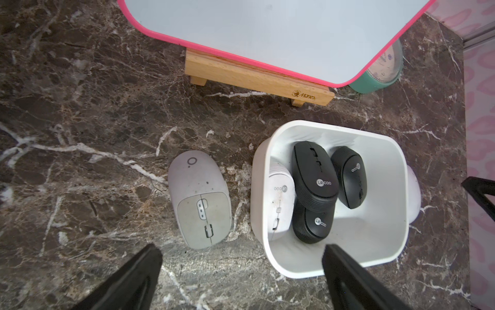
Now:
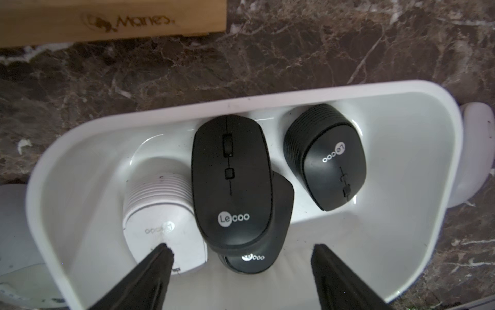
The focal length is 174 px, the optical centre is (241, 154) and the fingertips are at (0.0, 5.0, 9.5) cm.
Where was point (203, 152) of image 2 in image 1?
[302, 153]
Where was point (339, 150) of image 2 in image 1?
[358, 167]
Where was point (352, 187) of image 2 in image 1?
[362, 193]
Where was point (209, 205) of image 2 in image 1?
[311, 175]
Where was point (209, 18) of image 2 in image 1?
[324, 100]
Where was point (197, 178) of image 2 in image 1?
[301, 164]
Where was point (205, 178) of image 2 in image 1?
[307, 163]
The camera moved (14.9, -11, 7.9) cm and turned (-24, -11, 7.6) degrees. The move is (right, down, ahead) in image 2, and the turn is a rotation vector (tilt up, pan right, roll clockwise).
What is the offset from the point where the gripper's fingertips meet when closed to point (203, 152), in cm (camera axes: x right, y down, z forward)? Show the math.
Match in image 1: (302, 153)
Lens distortion: small
With the camera's turn undone = (302, 153) rotated by (24, 11, -7.6) degrees = (347, 58)
Shift in x = 347 - 203 = 144 px
Pixels from centre = 347 - 241 = 106 px
Depth = (focal length * move right - pixels from centre * move ahead) / shift = (174 * 14.9 - 106 * 7.9) / 144 = (2592.6 - 837.4) / 144 = 1755.2 / 144 = 12.2 cm
Right of the camera = (x - centre x) * depth / focal length = (203 - 241) * 12.2 / 174 = -2.7 cm
Down from the camera = (y - centre y) * depth / focal length = (152 - 154) * 12.2 / 174 = -0.1 cm
From the fingertips = (right, down, depth) - fingertips = (-2.7, -0.1, 12.2) - (0.0, 5.0, 9.5) = (-2.7, -5.1, 2.7) cm
Is that point where the fingertips would close? no
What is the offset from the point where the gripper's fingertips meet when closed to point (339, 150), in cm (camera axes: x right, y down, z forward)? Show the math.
Match in image 1: (358, 167)
Lens distortion: small
With the camera's turn undone = (358, 167) rotated by (24, 11, -7.6) degrees = (424, 63)
Shift in y = 63 - 150 = -87 px
Pixels from centre = 63 - 154 = -91 px
Depth = (focal length * move down - pixels from centre * move ahead) / shift = (174 * (-11) - (-91) * 7.9) / (-87) = (-1914 - (-718.9)) / (-87) = -1195.1 / (-87) = 13.7 cm
Right of the camera = (x - centre x) * depth / focal length = (339 - 241) * 13.7 / 174 = 7.7 cm
Down from the camera = (y - centre y) * depth / focal length = (150 - 154) * 13.7 / 174 = -0.3 cm
From the fingertips = (right, down, depth) - fingertips = (7.7, -0.3, 13.7) - (0.0, 5.0, 9.5) = (7.7, -5.3, 4.2) cm
Is that point where the fingertips would close? no
